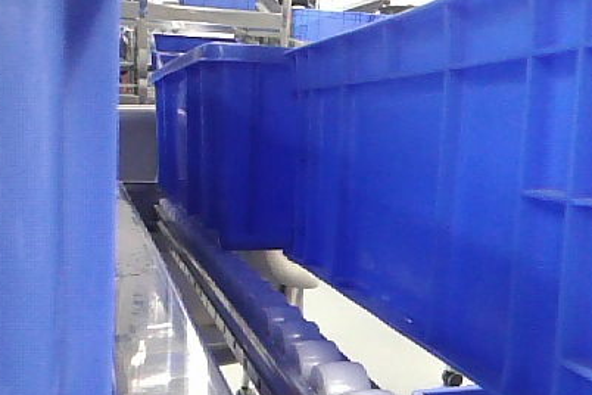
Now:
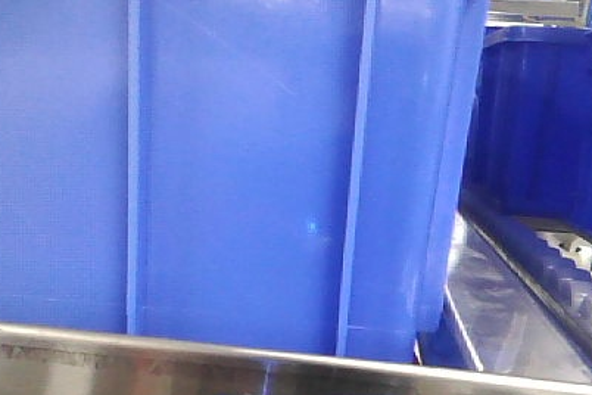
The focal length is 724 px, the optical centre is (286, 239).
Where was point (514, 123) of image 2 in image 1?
[224, 150]
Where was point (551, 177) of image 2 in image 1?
[268, 207]
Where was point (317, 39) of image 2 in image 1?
out of view
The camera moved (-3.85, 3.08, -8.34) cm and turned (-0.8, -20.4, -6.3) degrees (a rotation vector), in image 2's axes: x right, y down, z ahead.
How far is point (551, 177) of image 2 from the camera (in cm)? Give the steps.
Same point in image 1: (268, 207)
Lens distortion: small
With the camera's turn undone = (268, 207) rotated by (0.8, 20.4, 6.3) degrees = (539, 208)
Disparity in y = 208 − 177 = 31 px
Pixels from centre = 208 − 239 = -31 px
Depth = (focal length × move down − pixels from centre × move ahead) / disparity = (724 × 3.08 − (-31) × (-8.34)) / 31 = (2229.92 − 258.54) / 31 = 1971.38 / 31 = 63.6 cm
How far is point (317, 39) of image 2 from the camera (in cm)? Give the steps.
Same point in image 1: out of view, so can't triangulate
Depth ≈ 20.0 cm
